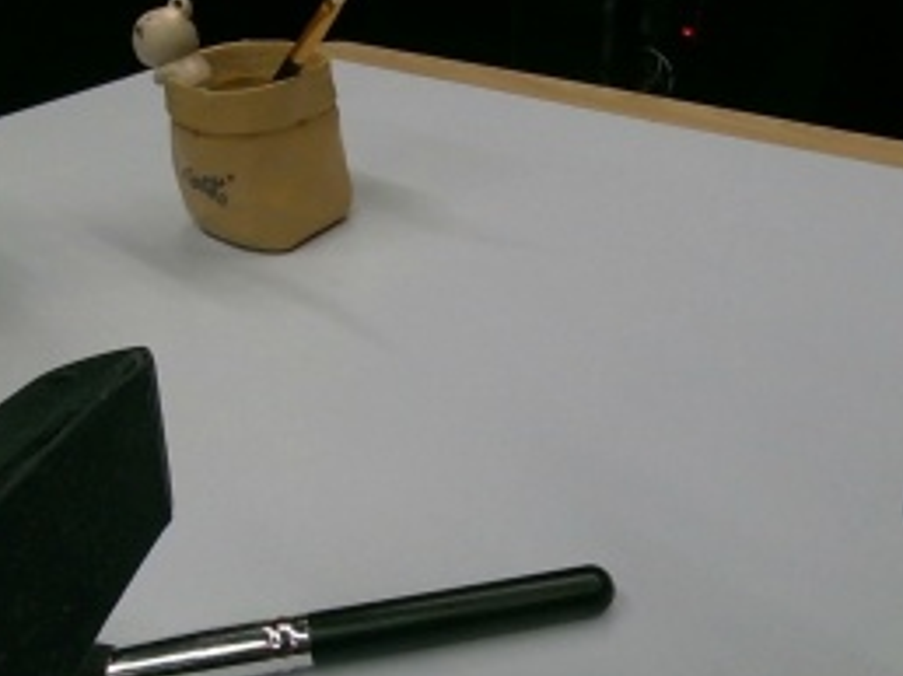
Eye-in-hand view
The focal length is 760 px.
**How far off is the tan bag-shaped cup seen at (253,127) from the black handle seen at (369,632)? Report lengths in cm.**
22.1 cm

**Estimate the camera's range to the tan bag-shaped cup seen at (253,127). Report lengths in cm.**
31.8 cm

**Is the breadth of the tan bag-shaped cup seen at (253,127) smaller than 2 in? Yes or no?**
no

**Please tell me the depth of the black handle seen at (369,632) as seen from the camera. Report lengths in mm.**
177 mm

